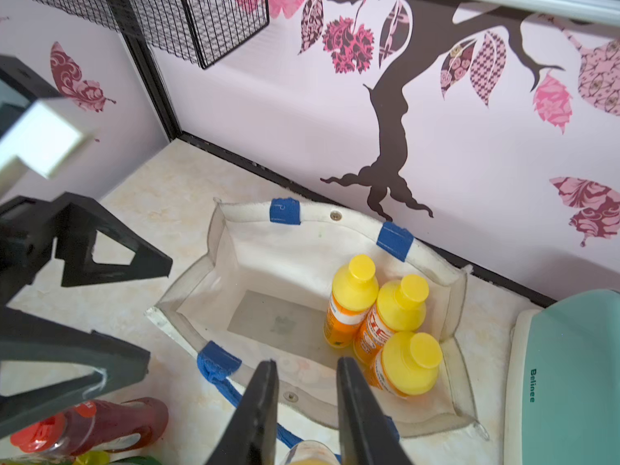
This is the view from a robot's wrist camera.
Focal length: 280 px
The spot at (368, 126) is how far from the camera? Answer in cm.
That's 50.8cm.
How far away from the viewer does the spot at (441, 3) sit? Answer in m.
Depth: 0.330m.
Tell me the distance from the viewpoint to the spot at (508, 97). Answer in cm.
The depth is 37.3cm.
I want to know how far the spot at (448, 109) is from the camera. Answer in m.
Roughly 0.422m from the viewpoint.
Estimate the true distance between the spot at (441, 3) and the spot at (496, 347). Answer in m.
Looks like 0.499m.
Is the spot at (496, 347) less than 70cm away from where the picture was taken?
yes
